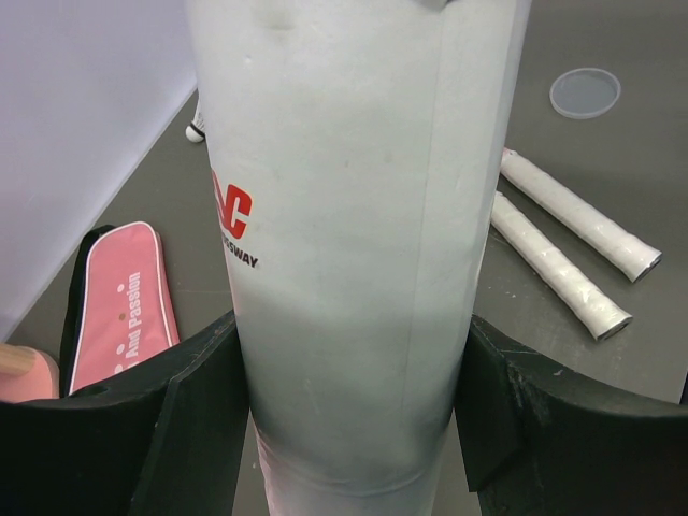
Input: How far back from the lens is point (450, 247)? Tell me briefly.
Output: Close to 3.1 in.
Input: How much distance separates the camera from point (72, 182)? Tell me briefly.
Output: Roughly 23.7 in from the viewpoint.
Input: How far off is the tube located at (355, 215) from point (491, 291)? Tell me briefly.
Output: I'd say 13.4 in.
